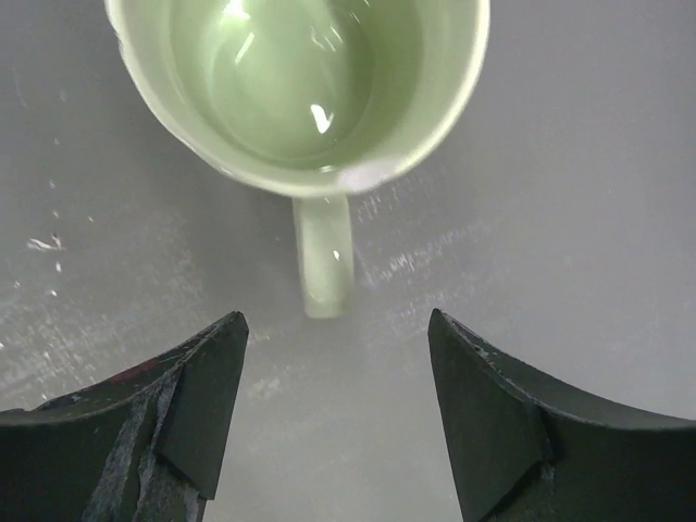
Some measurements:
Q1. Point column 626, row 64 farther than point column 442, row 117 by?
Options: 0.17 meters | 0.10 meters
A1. 0.10 meters

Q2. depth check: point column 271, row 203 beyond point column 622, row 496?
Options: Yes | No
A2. Yes

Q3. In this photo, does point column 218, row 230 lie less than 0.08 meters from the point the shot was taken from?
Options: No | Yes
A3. No

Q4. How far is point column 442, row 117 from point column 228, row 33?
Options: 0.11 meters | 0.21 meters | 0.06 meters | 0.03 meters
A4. 0.11 meters

